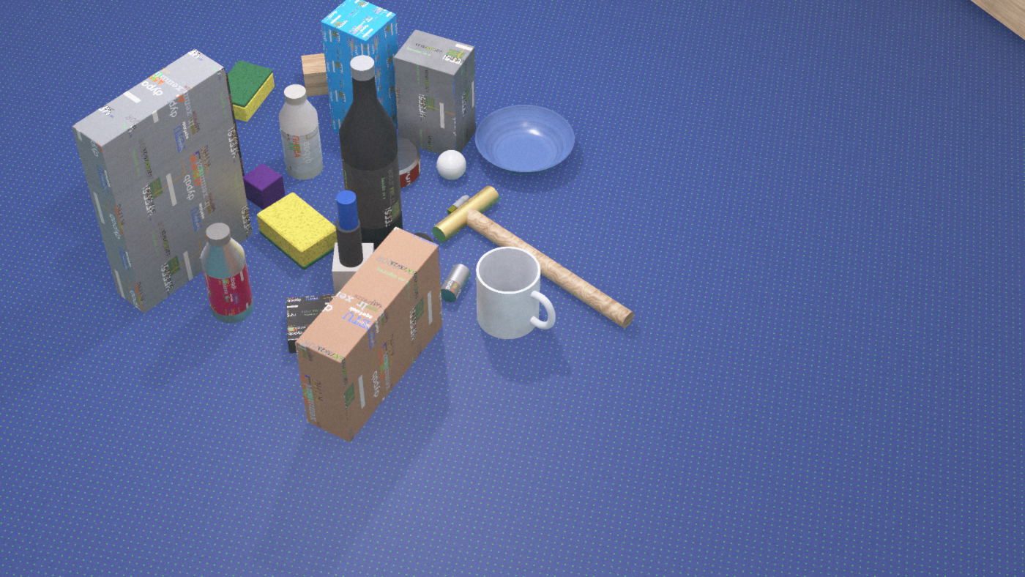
Query: distance from camera to the box @ (435, 92) (feet)?
Result: 7.1 feet
Query: Assess if the bottle @ (370, 157) is at a larger distance from the camera than the sponge @ (249, 88).
Result: No
Query: Let me check the distance from the cylinder @ (347, 210) to the box @ (435, 92). (Unit: feet)
Result: 1.0 feet
Query: Is the camera more than 14 feet away from the cylinder @ (347, 210)?
Result: No
